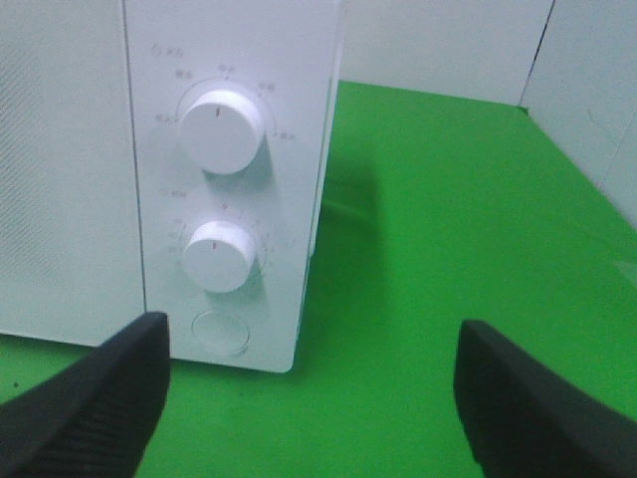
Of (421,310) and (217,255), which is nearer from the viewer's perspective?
(217,255)

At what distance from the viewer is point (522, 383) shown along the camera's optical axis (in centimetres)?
9.6

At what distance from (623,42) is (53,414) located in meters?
0.783

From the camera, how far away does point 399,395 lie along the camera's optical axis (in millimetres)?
340

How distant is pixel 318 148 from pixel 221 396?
0.574 ft

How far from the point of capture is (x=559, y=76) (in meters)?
0.812

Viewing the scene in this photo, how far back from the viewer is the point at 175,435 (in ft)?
0.950

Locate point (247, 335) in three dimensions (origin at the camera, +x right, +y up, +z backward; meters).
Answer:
(-0.044, -0.070, -0.306)

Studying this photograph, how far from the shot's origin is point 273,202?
0.851 feet

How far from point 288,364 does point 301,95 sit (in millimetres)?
176

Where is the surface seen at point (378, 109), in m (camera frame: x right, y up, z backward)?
(0.107, 0.200, -0.888)

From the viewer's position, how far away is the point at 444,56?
0.908m

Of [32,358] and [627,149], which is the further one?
[627,149]

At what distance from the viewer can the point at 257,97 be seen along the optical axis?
0.233 metres

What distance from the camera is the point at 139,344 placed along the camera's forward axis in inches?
3.66

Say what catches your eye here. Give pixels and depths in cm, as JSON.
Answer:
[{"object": "round button", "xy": [221, 334], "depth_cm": 30.7}]

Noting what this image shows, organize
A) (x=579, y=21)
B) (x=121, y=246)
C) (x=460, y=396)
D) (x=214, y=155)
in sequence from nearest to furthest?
1. (x=460, y=396)
2. (x=214, y=155)
3. (x=121, y=246)
4. (x=579, y=21)

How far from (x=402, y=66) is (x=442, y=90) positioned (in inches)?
3.68
